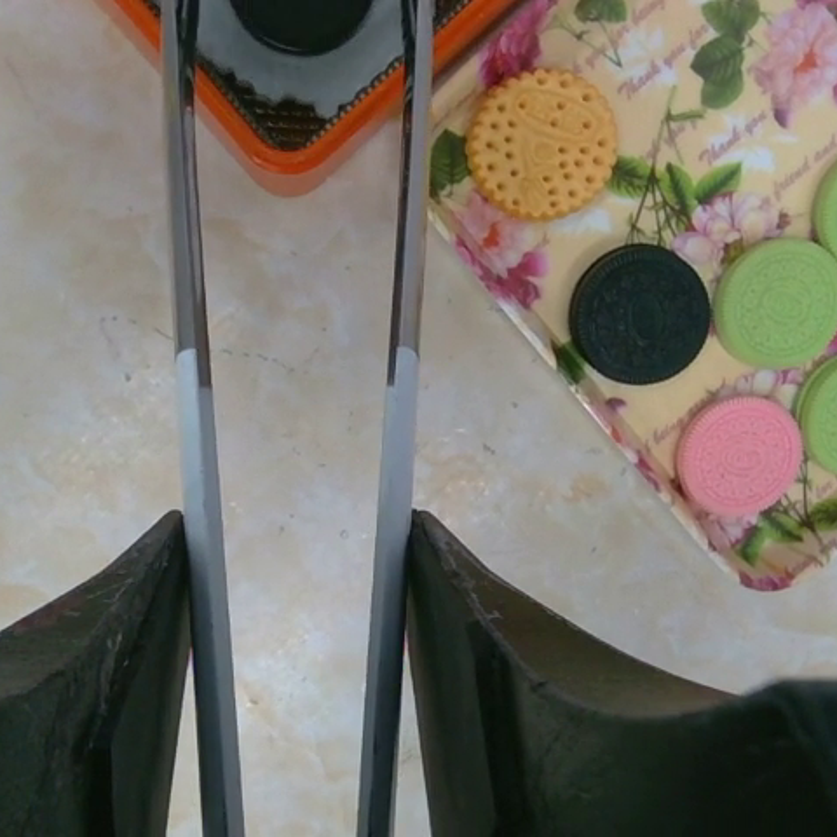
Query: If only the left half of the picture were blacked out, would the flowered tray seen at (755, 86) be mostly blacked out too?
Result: no
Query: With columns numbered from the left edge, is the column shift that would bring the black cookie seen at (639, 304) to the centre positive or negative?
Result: negative
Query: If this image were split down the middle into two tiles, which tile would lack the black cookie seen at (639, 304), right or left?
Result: left
